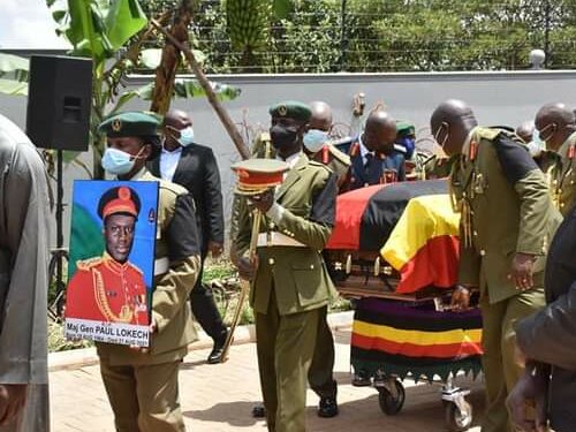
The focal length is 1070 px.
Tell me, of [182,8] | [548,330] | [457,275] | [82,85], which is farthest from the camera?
[182,8]

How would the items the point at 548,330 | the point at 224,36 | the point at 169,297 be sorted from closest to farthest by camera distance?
the point at 548,330, the point at 169,297, the point at 224,36

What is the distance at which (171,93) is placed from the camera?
1040 centimetres

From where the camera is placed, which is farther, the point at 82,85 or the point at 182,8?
the point at 182,8

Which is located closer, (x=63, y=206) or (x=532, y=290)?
(x=532, y=290)

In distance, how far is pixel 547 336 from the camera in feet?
9.27

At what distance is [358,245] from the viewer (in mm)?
6550

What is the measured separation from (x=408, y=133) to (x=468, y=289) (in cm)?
504

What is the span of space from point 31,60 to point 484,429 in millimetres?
4557

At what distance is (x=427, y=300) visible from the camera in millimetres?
6577

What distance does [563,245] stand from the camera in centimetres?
286

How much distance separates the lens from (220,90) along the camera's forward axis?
38.5 feet

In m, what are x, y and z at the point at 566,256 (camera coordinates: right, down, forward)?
(0.73, 0.11, 2.85)

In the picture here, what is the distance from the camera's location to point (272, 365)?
19.6 feet

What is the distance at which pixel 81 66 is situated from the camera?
8.22 metres

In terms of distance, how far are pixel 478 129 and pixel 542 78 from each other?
1132cm

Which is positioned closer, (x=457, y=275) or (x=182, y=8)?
(x=457, y=275)

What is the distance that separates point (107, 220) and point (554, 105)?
429 centimetres

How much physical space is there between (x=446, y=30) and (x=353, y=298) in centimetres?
1439

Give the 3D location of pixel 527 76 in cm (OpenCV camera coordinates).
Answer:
(363, -212, 1642)

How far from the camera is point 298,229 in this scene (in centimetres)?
557

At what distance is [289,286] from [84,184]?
139cm

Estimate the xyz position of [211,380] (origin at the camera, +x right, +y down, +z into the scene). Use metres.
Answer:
(-0.57, 1.23, 7.93)
